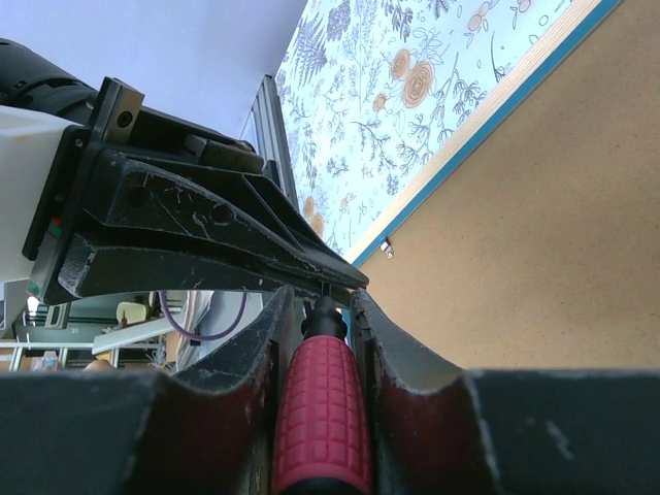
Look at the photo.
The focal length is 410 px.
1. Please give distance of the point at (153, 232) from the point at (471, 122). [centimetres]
20.5 cm
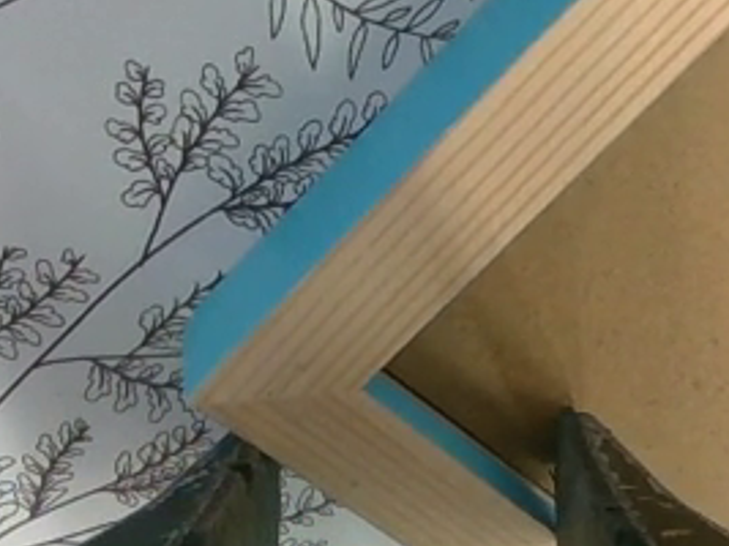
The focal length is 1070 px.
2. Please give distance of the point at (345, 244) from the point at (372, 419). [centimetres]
2.4 cm
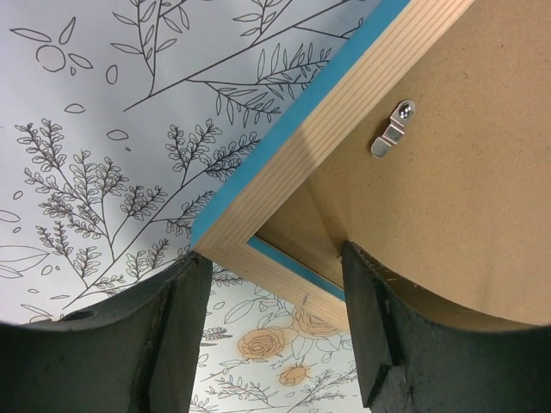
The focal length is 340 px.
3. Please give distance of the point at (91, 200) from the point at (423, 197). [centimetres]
13.5 cm
